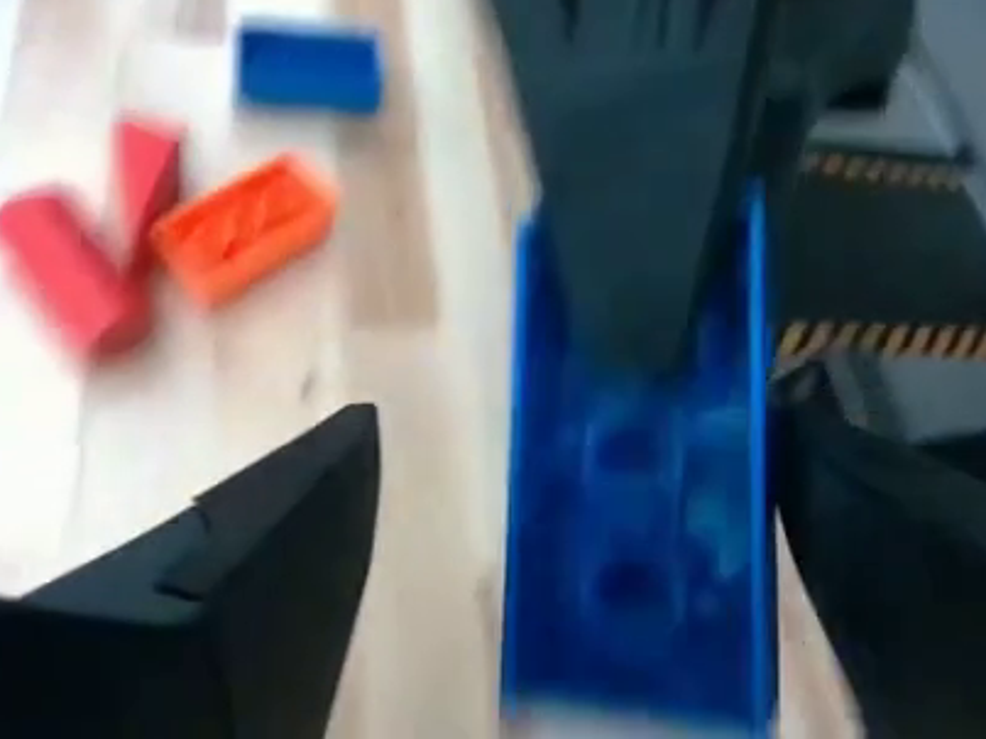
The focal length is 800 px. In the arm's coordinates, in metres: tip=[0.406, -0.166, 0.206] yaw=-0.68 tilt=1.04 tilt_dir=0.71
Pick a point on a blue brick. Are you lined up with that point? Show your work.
Blue brick: at (639, 519)
Spot straight below the gripper: (572, 443)
Offset right in the picture ≈ 0.003 m
Offset up in the picture ≈ -0.016 m
Picture right, in the arm's axes = (cos(yaw), sin(yaw)) = (cos(-0.68), sin(-0.68)) = (0.778, -0.629)
Picture up, in the arm's axes = (-sin(yaw), cos(yaw)) = (0.629, 0.778)
Move = offset right · picture right + offset up · picture up = 0.003 · (0.778, -0.629) + (-0.016) · (0.629, 0.778) = (-0.008, -0.014) m
Target = tip + move = (0.406, -0.166) + (-0.008, -0.014) = (0.398, -0.180) m
Distance to move = √((-0.008)² + (-0.014)²) = 0.016 m
Lined up (within 0.02 m)? 0.016 < 0.02, so yes
